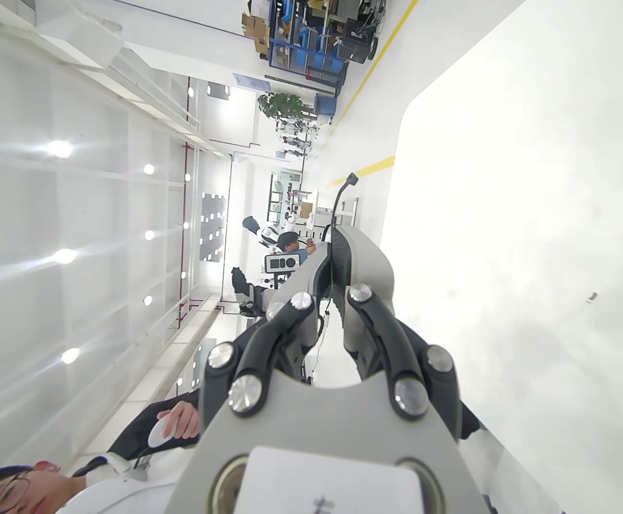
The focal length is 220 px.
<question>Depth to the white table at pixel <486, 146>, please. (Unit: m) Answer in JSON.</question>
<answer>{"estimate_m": 0.34}</answer>
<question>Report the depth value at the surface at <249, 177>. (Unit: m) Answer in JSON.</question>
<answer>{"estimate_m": 6.66}</answer>
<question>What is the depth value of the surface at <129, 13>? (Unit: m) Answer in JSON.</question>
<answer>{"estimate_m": 3.68}</answer>
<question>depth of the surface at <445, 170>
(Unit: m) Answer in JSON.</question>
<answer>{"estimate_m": 0.43}</answer>
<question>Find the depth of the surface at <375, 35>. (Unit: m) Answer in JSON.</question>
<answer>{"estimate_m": 3.03}</answer>
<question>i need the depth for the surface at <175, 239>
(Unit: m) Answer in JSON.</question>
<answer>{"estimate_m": 5.86}</answer>
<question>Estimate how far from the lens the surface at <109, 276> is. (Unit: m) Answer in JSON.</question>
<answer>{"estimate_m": 4.09}</answer>
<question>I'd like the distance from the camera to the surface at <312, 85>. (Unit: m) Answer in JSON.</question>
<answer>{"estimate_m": 4.84}</answer>
